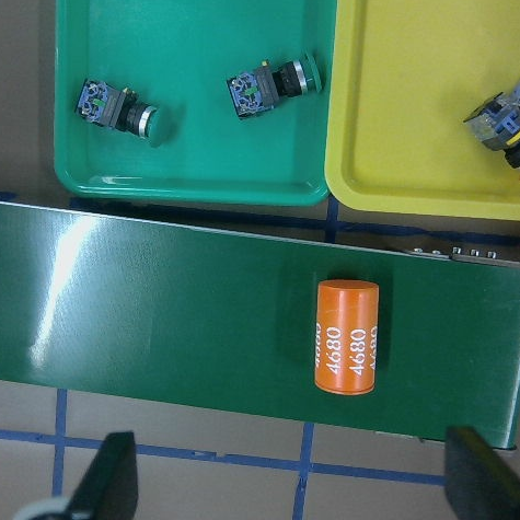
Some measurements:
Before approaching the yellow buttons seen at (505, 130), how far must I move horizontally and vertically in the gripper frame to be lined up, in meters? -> Right 0.202 meters; up 0.134 meters.
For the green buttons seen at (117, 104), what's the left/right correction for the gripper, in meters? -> Left 0.127 meters.
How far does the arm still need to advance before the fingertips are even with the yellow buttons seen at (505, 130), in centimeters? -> Approximately 28.4 centimeters.
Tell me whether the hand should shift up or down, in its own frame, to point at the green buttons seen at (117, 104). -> Up.
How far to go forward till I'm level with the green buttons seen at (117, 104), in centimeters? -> Approximately 30.0 centimeters.
